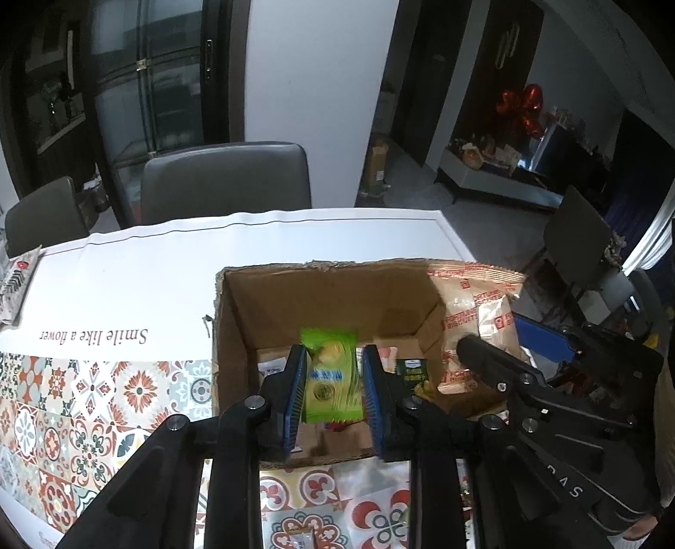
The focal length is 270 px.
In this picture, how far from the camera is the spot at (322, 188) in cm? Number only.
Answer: 134.6
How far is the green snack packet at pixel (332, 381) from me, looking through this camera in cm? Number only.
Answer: 11.2
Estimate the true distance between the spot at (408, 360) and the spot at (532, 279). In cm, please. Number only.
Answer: 192.6
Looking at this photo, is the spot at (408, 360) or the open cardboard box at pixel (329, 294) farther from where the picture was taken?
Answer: spot at (408, 360)
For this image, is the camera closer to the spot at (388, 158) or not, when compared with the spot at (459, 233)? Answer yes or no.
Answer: No.
